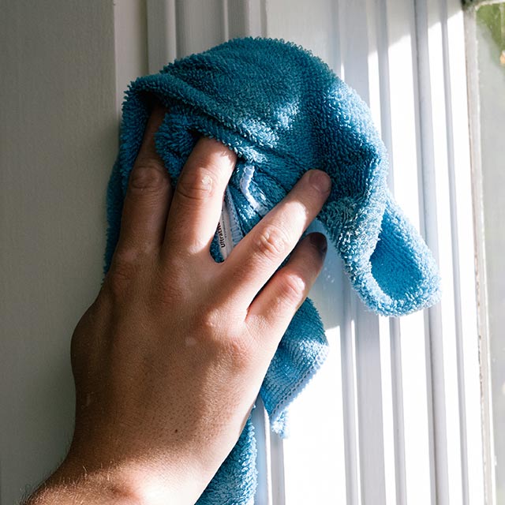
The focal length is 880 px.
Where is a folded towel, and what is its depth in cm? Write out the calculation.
Pixel: (269, 164)
Opposite edges: (237, 41), (250, 502)
Size in pixels = √((250 − 237)² + (502 − 41)²) = 461 px
Actual size ≈ 25.1 cm
Depth = focal length × actual size ÷ size in pixels = 880 × 25.1 ÷ 461 = 47.9 cm
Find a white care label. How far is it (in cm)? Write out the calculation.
Pixel: (225, 232)
Opposite edges: (224, 200), (225, 259)
Size in pixels = √((225 − 224)² + (259 − 200)²) = 59 px
Actual size ≈ 3.3 cm
Depth = focal length × actual size ÷ size in pixels = 880 × 3.3 ÷ 59 = 49.2 cm
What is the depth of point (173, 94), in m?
0.469
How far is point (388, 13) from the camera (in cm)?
55.9
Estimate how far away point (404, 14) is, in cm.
57.6
